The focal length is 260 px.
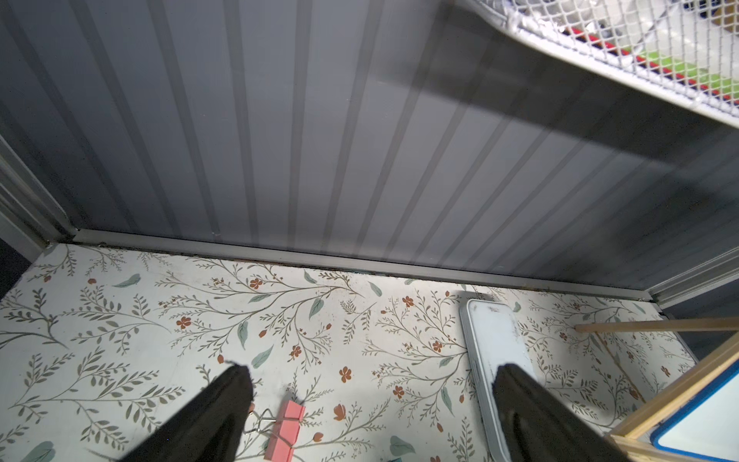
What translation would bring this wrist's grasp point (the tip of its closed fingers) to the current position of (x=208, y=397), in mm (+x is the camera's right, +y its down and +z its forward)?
(-47, -5, -19)

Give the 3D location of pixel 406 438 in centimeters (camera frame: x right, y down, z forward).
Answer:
(4.5, 23.6, 31.4)

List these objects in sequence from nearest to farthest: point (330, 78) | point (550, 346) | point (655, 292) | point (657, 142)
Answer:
1. point (330, 78)
2. point (657, 142)
3. point (550, 346)
4. point (655, 292)

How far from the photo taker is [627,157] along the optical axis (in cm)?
33.8

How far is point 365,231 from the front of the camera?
0.427m

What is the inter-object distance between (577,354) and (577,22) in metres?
0.510

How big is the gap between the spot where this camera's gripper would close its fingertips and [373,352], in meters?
0.290

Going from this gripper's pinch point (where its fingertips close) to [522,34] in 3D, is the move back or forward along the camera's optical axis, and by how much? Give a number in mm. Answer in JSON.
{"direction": "forward", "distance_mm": 30}

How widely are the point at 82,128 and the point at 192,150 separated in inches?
4.15

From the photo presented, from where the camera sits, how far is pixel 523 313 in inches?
18.61

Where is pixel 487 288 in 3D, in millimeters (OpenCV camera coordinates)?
(223, 101, 487)

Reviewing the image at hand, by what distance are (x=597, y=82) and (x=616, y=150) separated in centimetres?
11.1

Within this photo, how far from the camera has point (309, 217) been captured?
1.298 feet

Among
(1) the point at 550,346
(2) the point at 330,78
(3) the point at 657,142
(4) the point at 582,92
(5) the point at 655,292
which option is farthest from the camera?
(5) the point at 655,292

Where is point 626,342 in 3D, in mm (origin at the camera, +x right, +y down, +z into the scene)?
(496, 202, 498)

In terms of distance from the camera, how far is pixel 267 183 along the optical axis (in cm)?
34.4

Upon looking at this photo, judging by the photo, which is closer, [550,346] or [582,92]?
[582,92]

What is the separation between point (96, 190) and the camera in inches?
13.23

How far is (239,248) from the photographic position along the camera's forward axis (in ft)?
1.336

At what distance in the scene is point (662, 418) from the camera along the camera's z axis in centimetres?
28.8

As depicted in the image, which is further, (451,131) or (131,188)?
(131,188)

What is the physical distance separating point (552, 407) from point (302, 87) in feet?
0.929

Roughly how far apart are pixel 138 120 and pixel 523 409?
384 millimetres

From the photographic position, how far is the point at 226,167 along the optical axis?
321mm

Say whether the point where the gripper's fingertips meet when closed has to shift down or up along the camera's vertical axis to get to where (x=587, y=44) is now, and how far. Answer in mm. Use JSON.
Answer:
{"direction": "up", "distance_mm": 135}

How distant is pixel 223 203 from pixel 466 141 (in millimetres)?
332

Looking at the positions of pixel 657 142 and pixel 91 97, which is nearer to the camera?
pixel 91 97
